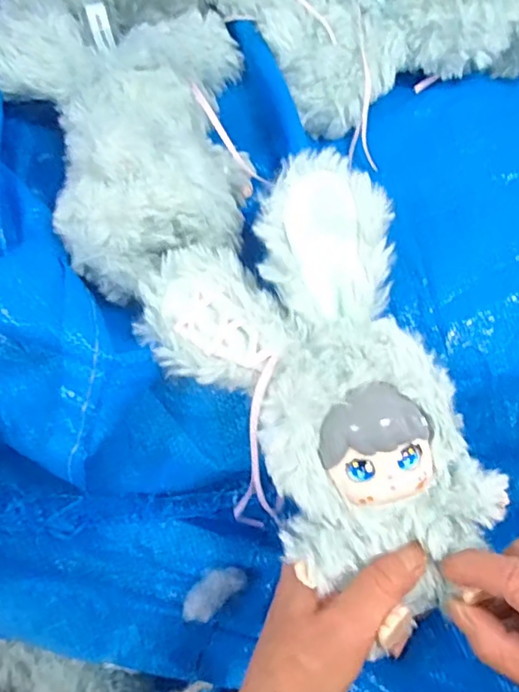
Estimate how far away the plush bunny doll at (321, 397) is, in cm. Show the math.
Edges: (260, 201), (485, 545)
Actual size ≈ 20.7 cm
Apparent size = √((485 − 260)² + (545 − 201)²) = 411 px
Focal length ≈ 570 px
Distance = focal length × actual size ÷ apparent size = 570 × 20.7 ÷ 411 = 28.7 cm
